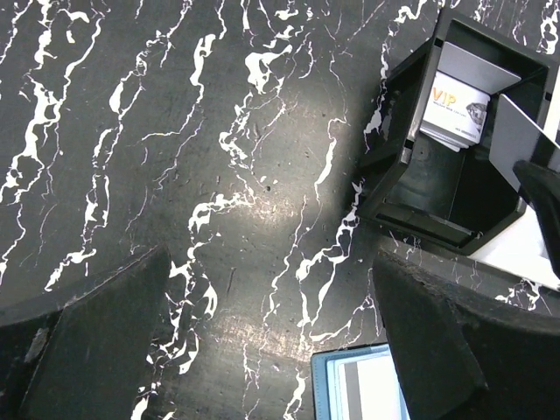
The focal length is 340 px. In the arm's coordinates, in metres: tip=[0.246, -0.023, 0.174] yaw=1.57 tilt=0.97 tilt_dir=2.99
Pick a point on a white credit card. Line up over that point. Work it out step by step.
White credit card: pixel (456, 108)
Spot straight below the gripper: (234, 248)
Offset right in the picture ~ 0.215 m
Offset up in the picture ~ 0.139 m
Picture right, in the arm's axes = (cos(yaw), sin(yaw)) = (cos(1.57), sin(1.57)) = (0.001, 1.000)
Picture up, in the arm's axes = (-sin(yaw), cos(yaw)) = (-1.000, 0.001)
Move = offset right * picture right + offset up * picture up = 0.215 * (0.001, 1.000) + 0.139 * (-1.000, 0.001) = (-0.139, 0.215) m
Goal = tip + move = (0.246, -0.023) + (-0.139, 0.215) = (0.107, 0.192) m
Distance to move = sqrt((-0.139)**2 + 0.215**2) = 0.256 m
Already lined up (within 0.02 m)? 0.256 >= 0.02, so no
